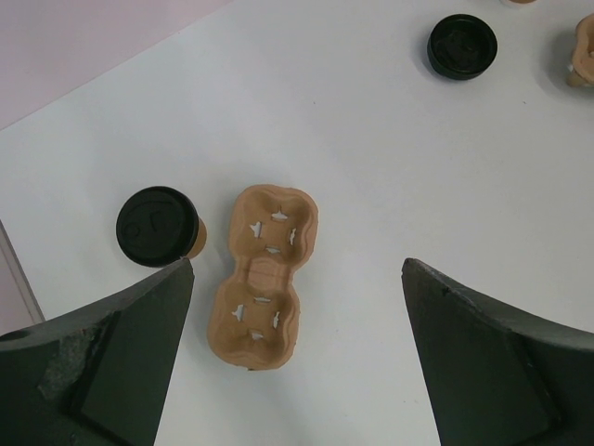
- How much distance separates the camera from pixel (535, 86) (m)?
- 0.495 metres
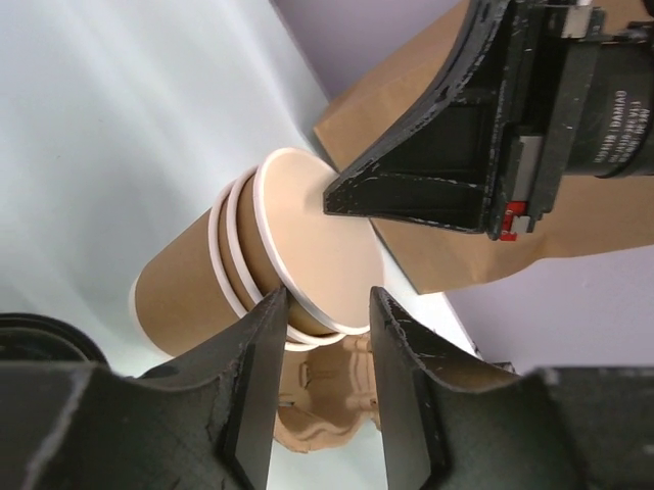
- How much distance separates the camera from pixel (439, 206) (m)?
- 0.199 metres
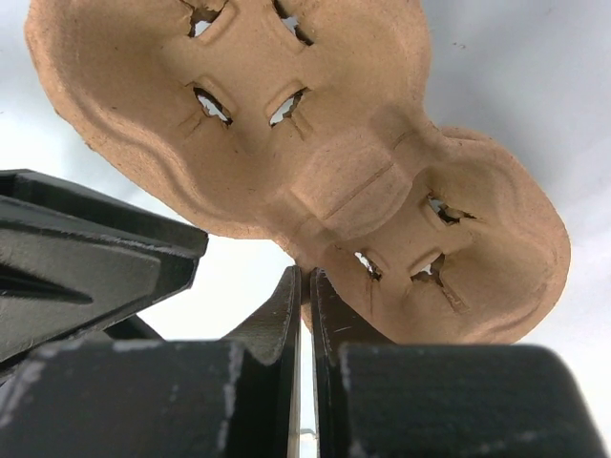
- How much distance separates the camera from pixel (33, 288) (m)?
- 0.115 metres
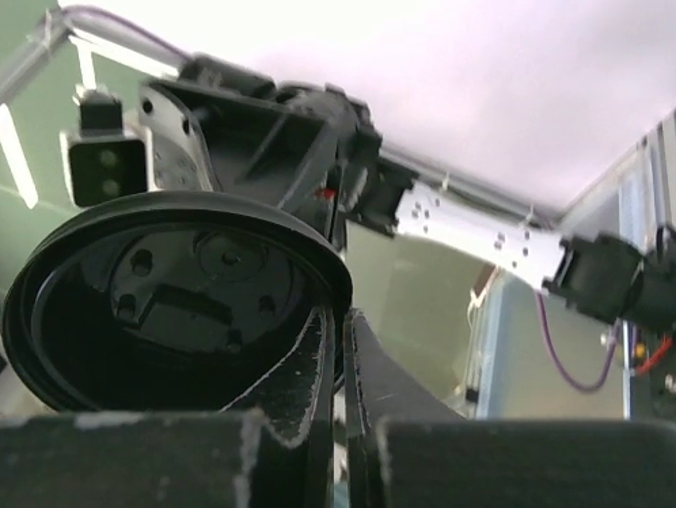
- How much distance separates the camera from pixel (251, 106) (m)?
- 0.247 metres
